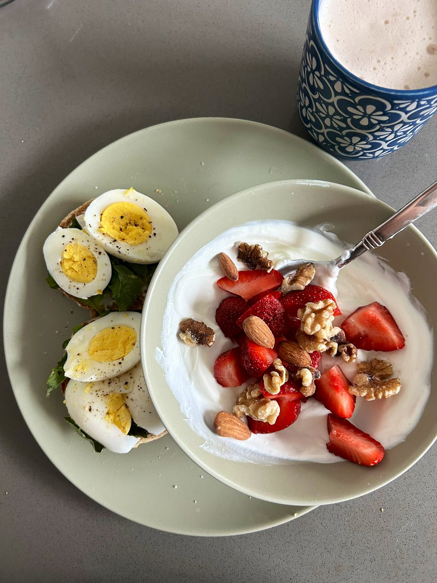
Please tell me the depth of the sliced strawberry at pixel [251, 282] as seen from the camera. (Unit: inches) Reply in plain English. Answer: The distance from the camera to the sliced strawberry at pixel [251, 282] is 14.0 inches.
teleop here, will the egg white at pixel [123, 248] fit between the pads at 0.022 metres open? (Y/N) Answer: N
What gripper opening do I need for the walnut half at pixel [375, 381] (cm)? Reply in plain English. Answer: The span of the walnut half at pixel [375, 381] from edge to edge is 2.3 centimetres.
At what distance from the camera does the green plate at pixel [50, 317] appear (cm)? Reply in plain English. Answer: From the lens, the green plate at pixel [50, 317] is about 39.5 centimetres away.
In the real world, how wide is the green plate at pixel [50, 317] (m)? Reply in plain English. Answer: For the green plate at pixel [50, 317], the width is 0.249 metres.
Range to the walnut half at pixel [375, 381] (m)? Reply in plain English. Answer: Along the camera's viewing axis, the walnut half at pixel [375, 381] is 0.357 metres out.
